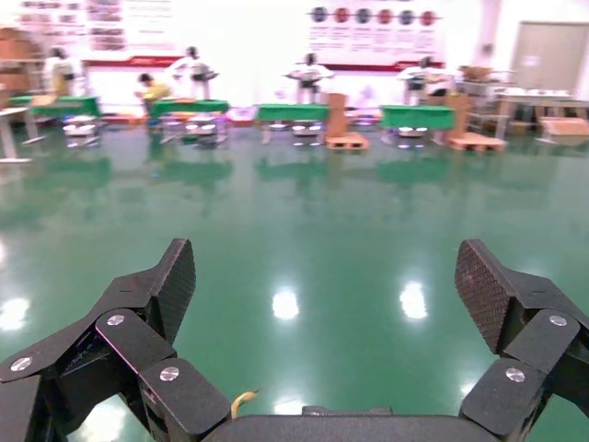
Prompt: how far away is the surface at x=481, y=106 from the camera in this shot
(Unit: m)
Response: approximately 5.18 metres

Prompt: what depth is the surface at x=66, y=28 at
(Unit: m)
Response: approximately 4.78 metres

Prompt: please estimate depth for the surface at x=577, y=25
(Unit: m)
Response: approximately 5.05 metres

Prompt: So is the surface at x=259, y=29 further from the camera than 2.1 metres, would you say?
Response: yes

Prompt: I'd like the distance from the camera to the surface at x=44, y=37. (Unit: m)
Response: approximately 4.79 metres

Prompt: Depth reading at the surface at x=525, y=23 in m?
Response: approximately 5.03 metres

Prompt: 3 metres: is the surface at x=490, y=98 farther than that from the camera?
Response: yes

